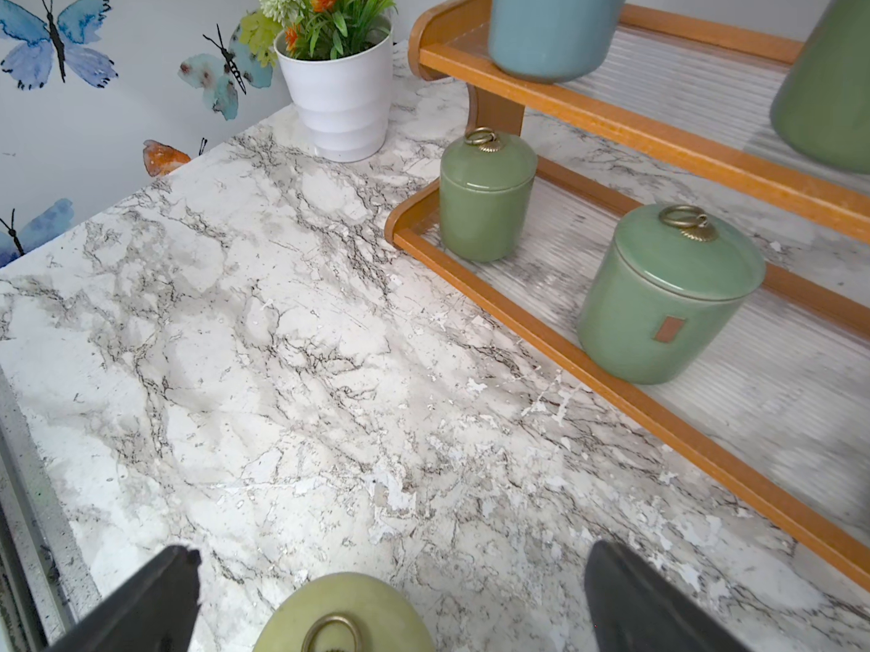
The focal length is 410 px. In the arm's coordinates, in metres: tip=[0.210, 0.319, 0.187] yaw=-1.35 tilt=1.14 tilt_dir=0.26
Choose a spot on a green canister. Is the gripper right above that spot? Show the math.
Green canister: pixel (668, 301)
Spot straight below the gripper: (404, 622)
Offset right in the picture ≈ 0.152 m
Offset up in the picture ≈ 0.140 m
Picture right, in the arm's axes = (cos(yaw), sin(yaw)) = (cos(-1.35), sin(-1.35)) = (0.219, -0.976)
Picture up, in the arm's axes = (-sin(yaw), cos(yaw)) = (0.976, 0.219)
Move = offset right × picture right + offset up × picture up = 0.152 × (0.219, -0.976) + 0.140 × (0.976, 0.219) = (0.170, -0.118) m
Goal = tip + move = (0.210, 0.319) + (0.170, -0.118) = (0.380, 0.201) m
Distance to move = √(0.170² + (-0.118)²) = 0.207 m
Lined up (within 0.02 m)? 0.207 ≥ 0.02, so no
